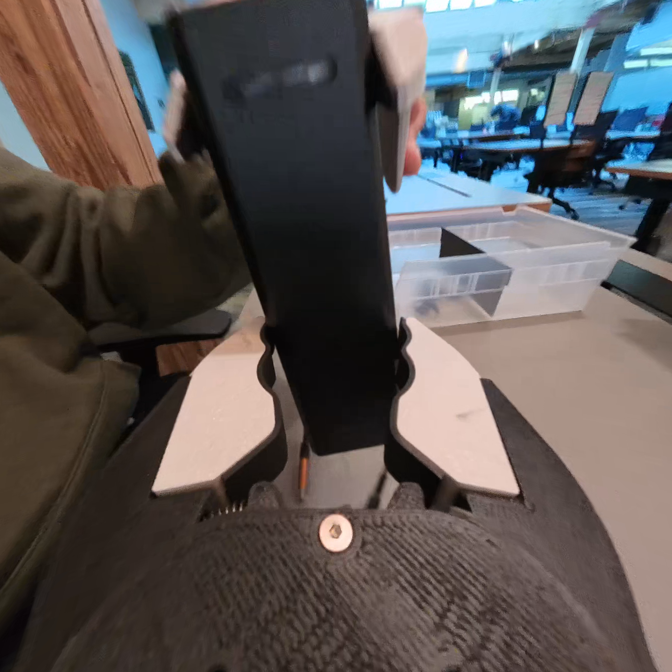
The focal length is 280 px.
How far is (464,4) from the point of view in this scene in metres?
4.80

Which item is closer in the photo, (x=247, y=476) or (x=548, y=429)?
(x=247, y=476)

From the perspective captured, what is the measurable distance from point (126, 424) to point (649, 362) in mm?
562

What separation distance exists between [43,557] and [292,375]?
0.22 meters

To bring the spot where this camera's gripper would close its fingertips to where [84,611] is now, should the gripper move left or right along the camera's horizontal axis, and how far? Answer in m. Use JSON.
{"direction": "left", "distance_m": 0.039}

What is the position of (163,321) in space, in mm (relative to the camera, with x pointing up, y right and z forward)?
(18, -209, 342)

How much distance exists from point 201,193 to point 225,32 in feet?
0.64

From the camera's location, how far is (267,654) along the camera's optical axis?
0.04 meters

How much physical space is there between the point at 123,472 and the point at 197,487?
18mm

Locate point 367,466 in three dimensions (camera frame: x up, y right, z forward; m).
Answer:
(-0.106, 0.025, 0.229)

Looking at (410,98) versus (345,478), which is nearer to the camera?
(410,98)

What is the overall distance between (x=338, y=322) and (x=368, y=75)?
73 millimetres

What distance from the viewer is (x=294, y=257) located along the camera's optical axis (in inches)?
3.78

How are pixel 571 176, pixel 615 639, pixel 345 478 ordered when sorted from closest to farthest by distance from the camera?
pixel 615 639 < pixel 345 478 < pixel 571 176

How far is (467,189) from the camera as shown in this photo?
3.295ft

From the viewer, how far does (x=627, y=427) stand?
0.804 feet

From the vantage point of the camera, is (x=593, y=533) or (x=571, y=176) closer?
(x=593, y=533)

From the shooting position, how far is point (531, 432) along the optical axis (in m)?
0.07

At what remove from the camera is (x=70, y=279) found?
29.0cm

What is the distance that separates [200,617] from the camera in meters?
0.04

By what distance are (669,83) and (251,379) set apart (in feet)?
23.91

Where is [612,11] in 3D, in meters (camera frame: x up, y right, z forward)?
(5.114, 4.349, 4.437)

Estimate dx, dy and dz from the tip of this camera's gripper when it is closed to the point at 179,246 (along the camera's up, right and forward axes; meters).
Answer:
(0.079, -0.153, 0.130)

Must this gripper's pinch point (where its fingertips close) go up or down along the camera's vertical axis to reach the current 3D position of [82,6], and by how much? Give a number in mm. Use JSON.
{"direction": "up", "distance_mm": 658}

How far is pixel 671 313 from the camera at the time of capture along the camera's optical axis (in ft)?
1.25

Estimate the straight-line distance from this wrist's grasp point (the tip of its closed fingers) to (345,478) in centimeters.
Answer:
14.3

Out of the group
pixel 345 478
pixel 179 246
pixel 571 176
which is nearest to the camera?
pixel 345 478
